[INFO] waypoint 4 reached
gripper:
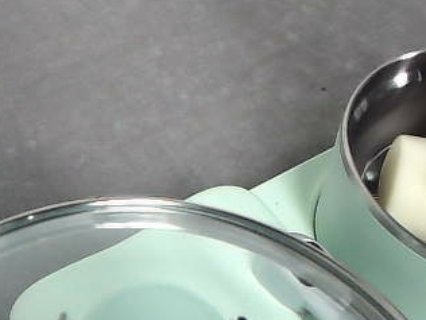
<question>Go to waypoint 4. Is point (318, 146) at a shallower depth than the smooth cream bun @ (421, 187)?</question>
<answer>No.</answer>
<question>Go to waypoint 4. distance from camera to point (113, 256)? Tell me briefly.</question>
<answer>It's roughly 0.181 metres from the lens.</answer>
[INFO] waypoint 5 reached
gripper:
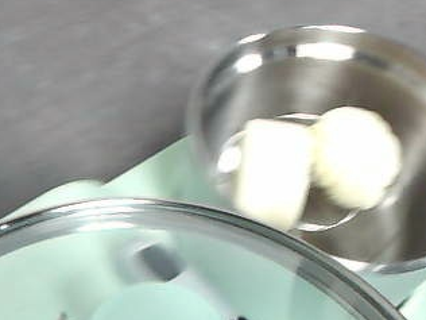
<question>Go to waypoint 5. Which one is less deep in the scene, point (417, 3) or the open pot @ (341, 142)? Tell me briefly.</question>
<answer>Pretty sure it's the open pot @ (341, 142).</answer>
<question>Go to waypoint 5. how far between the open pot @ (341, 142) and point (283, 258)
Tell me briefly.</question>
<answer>Looks like 0.160 metres.</answer>
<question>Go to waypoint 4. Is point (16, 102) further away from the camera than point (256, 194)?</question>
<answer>Yes.</answer>
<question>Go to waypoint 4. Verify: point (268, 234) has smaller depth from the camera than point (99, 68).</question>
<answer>Yes.</answer>
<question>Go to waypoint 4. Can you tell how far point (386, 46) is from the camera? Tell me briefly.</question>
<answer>Approximately 0.590 metres.</answer>
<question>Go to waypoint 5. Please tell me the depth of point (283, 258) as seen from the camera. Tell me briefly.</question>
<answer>0.188 metres from the camera.</answer>
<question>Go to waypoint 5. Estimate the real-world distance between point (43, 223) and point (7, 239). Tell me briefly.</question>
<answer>~0.012 metres</answer>
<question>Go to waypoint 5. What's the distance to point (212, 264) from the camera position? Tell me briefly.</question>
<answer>That's 0.192 metres.</answer>
